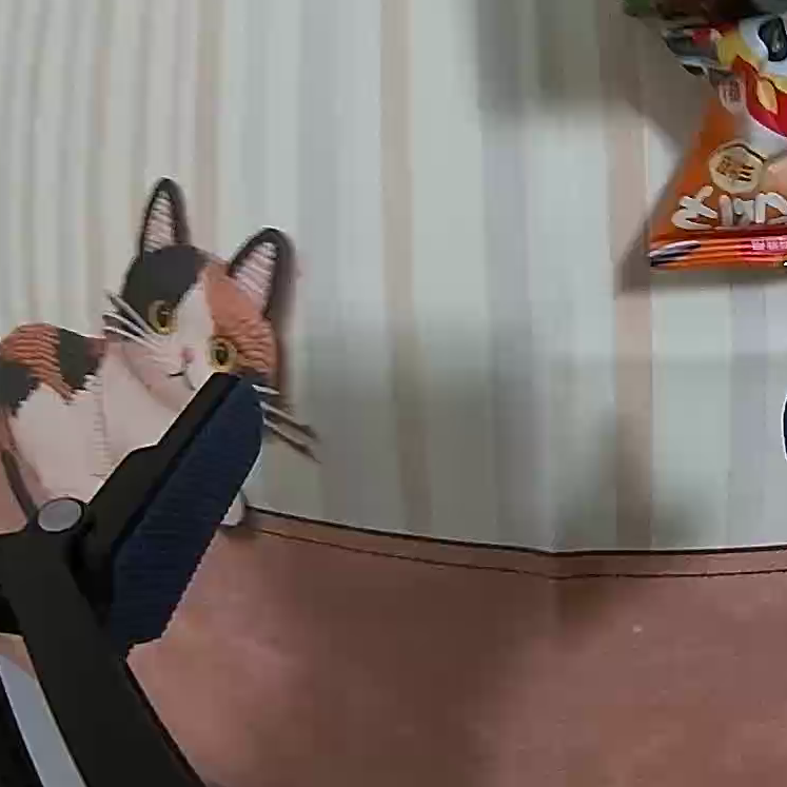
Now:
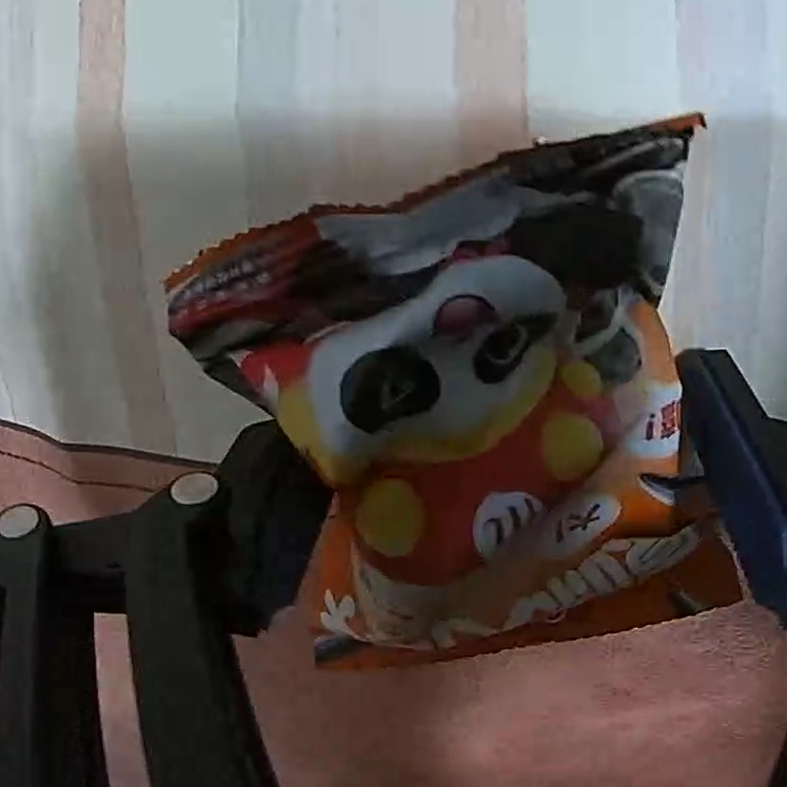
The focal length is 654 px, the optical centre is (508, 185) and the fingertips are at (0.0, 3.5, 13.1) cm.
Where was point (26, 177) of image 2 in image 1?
[562, 393]
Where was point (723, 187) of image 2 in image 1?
out of view
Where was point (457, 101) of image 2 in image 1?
out of view
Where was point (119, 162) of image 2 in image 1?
[647, 388]
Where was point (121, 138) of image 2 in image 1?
[650, 373]
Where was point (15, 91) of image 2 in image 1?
[557, 336]
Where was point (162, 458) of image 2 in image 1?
[643, 553]
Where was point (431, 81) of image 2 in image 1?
out of view
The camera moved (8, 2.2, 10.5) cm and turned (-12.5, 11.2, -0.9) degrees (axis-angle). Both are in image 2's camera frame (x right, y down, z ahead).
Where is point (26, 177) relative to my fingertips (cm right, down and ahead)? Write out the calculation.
Same point in image 1: (562, 393)
Lens distortion: too large to triangulate
Estimated depth ~ 11.8 cm
Right of the camera ~ -10.9 cm
Down from the camera ~ -0.2 cm
Offset = (right, down, depth) - fingertips = (-10.9, -0.2, 11.8) - (0.0, 3.5, 13.1) = (-10.9, -3.7, -1.3) cm
Would closing now pinch that exact spot? no
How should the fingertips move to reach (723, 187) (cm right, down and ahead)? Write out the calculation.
Same point in image 1: out of view, so can't triangulate
Estimated depth ~ 11.3 cm
Right of the camera ~ 3.9 cm
Down from the camera ~ 0.0 cm
Offset = (right, down, depth) - fingertips = (3.9, 0.0, 11.3) - (0.0, 3.5, 13.1) = (3.9, -3.5, -1.8) cm
Would closing now pinch that exact spot? no
